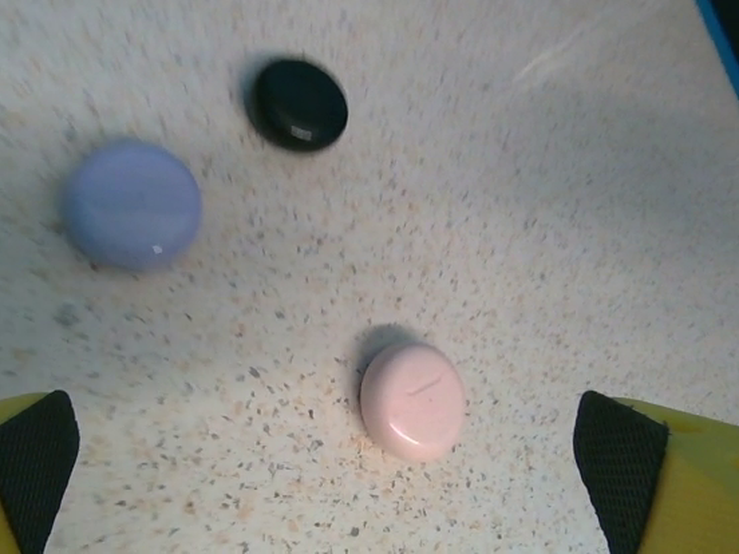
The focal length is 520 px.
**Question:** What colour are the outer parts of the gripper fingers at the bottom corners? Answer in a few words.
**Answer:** Yellow, with black pads

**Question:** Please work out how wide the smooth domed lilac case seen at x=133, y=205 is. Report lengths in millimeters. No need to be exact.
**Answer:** 49 mm.

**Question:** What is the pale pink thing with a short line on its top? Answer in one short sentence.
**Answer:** It is a small, rounded, glossy object that looks like a little case.

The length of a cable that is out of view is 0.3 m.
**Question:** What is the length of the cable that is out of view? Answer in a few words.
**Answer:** 0.3 m

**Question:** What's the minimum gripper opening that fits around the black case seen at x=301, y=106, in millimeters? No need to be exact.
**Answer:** 47 mm.

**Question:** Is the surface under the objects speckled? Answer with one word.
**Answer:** Yes

